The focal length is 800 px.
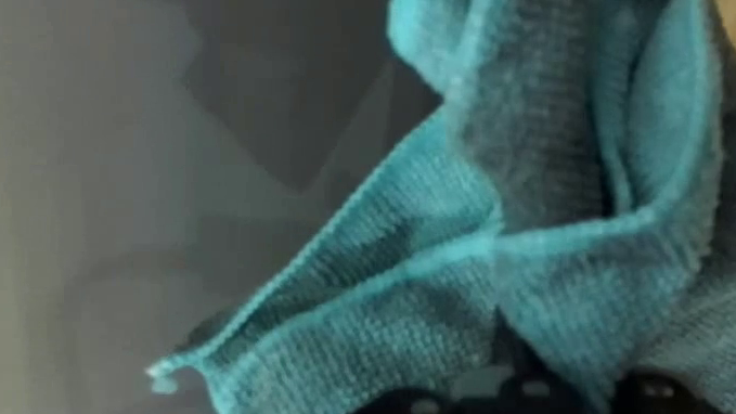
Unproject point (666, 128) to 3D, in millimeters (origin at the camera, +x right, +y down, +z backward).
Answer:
(49, -13, -129)

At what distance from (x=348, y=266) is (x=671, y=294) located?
0.203ft

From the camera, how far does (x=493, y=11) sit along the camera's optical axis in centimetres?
12.5

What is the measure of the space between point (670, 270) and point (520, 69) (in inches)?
1.58

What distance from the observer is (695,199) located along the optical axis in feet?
0.41

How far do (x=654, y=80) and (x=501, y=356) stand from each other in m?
0.06

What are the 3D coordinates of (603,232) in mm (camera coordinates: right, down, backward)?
(38, 4, -125)

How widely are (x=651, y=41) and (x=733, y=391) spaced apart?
2.79 inches

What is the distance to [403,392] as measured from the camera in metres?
0.12

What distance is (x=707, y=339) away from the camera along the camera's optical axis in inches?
5.65

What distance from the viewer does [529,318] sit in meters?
0.13

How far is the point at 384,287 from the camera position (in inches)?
5.89

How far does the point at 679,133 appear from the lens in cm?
12.7

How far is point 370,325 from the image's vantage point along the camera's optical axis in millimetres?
150

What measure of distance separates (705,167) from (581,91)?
2.4 cm

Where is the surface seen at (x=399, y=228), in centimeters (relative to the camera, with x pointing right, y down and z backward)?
(0.6, 0.4, -15.5)

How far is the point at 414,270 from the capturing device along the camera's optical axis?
149mm
